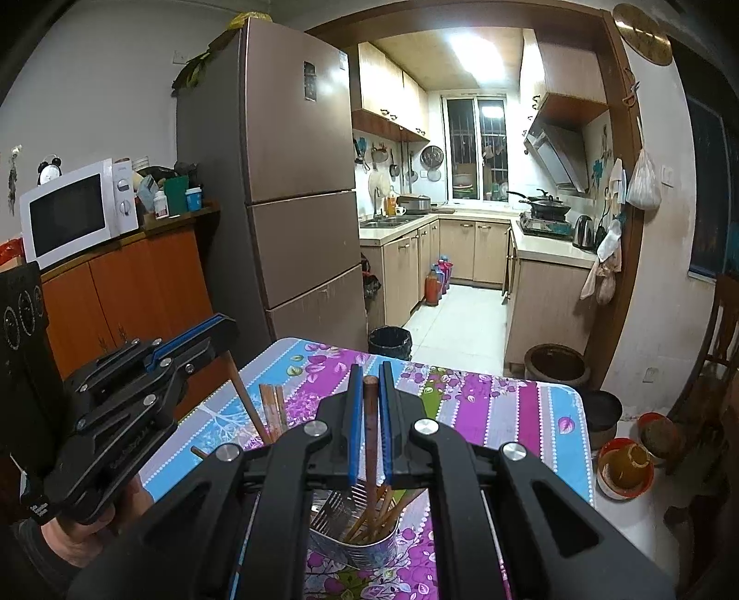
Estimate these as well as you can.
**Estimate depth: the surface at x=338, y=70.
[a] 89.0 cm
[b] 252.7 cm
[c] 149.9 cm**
a

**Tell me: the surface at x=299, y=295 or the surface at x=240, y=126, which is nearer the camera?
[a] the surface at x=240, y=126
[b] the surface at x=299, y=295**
a

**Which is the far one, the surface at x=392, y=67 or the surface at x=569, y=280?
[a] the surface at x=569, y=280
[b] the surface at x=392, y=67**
b

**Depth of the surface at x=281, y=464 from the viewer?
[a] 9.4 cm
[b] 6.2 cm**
b

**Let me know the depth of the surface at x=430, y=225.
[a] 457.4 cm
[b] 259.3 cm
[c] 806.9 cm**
b

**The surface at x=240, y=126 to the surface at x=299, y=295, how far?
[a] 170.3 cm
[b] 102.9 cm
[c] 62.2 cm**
c

